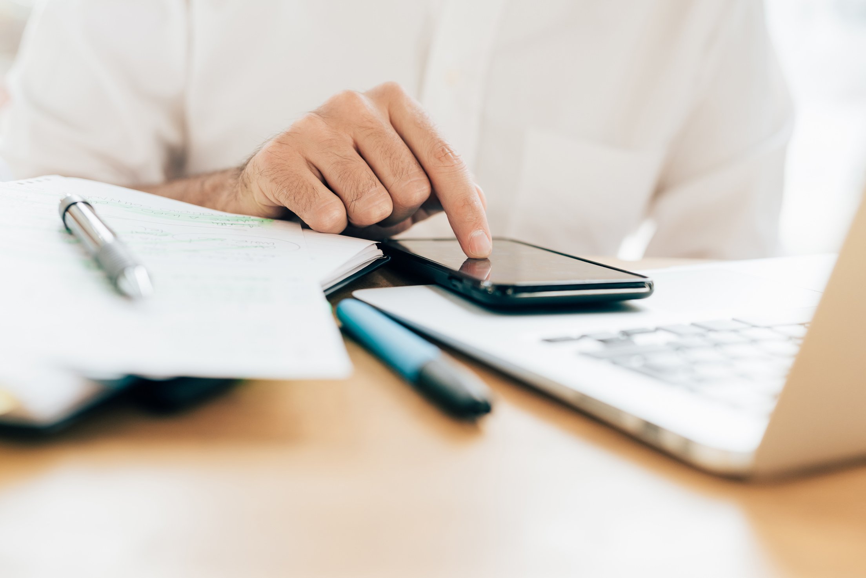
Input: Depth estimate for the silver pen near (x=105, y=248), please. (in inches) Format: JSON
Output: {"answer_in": 9.7}
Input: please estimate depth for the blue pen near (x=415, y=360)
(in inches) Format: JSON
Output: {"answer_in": 8.9}
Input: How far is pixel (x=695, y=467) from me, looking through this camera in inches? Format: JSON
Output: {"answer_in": 7.7}
